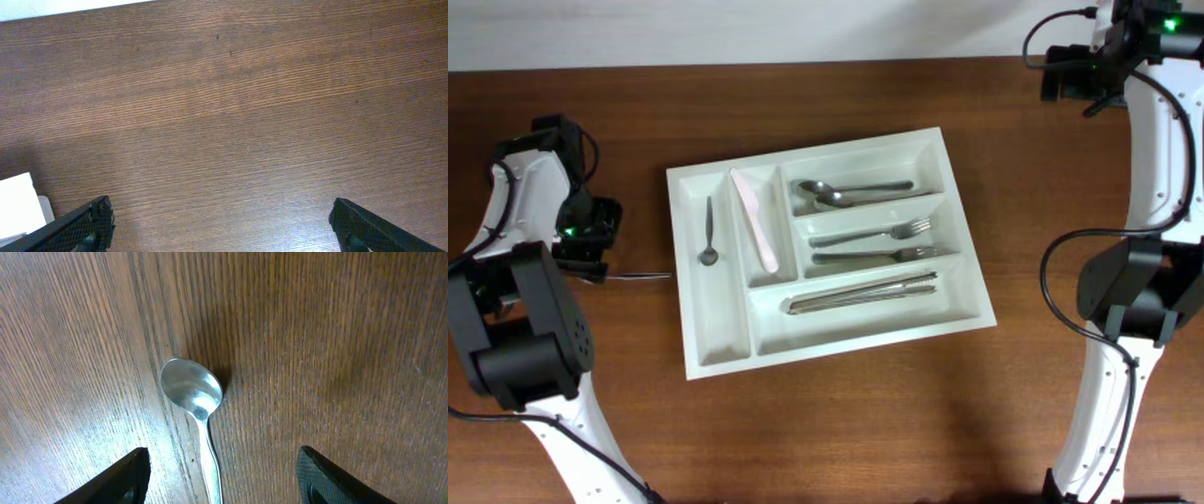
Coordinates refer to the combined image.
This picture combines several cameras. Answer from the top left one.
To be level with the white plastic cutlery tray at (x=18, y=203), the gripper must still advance 0.113 meters.
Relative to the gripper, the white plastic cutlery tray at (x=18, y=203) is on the left.
